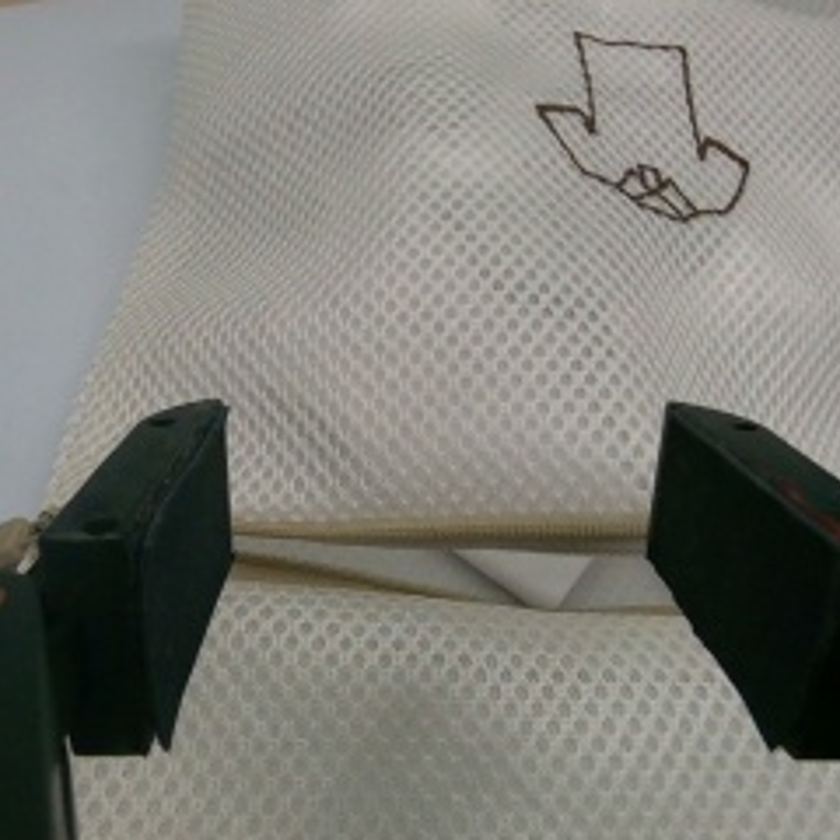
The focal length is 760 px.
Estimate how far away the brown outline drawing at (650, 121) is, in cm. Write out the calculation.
Real size ≈ 4.9 cm
Opposite edges: (586, 87), (747, 172)
Size in the image = √((747 − 586)² + (172 − 87)²) = 182 px
Depth = focal length × real size ÷ size in the image = 760 × 4.9 ÷ 182 = 20.5 cm
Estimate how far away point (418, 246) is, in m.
0.175
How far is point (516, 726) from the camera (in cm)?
14.4
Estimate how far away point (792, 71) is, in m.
0.221
